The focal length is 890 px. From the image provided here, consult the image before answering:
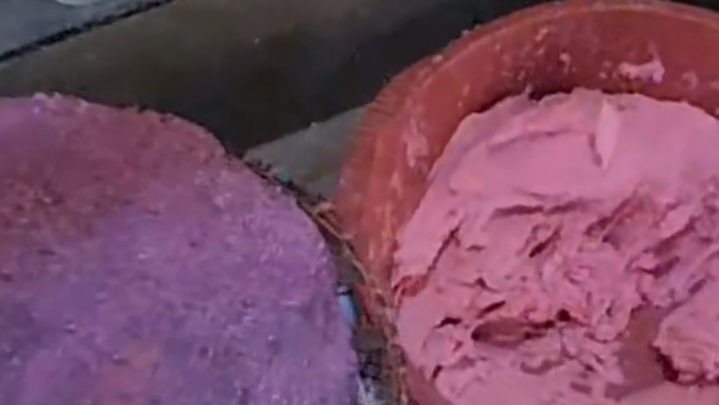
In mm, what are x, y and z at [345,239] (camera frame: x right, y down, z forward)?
(-7, 21, 500)

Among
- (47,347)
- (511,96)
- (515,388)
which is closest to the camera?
(47,347)

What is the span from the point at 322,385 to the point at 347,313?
4.0cm

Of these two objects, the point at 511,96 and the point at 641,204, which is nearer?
the point at 641,204

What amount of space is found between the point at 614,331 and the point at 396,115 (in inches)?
9.32

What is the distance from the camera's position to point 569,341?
678mm

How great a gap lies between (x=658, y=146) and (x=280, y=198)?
12.42 inches

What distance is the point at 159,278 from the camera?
515mm

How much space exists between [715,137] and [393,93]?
25.3 cm

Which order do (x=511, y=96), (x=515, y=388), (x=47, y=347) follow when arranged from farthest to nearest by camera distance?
(x=511, y=96) > (x=515, y=388) > (x=47, y=347)

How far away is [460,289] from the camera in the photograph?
65.0cm

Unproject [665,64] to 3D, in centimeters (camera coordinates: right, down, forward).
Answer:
(23.9, -10.8, 67.5)

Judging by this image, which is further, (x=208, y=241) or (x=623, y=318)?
(x=623, y=318)

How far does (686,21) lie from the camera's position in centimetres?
65.3

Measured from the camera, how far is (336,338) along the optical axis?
47.6 cm

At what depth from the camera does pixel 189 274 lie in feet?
1.68

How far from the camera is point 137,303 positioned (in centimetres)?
51.2

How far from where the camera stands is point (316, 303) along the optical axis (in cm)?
48.7

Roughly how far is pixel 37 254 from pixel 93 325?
0.06 metres

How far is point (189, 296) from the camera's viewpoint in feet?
1.66

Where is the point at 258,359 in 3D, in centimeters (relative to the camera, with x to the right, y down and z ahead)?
(-5.3, 8.3, 48.1)

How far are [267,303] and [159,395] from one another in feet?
0.24
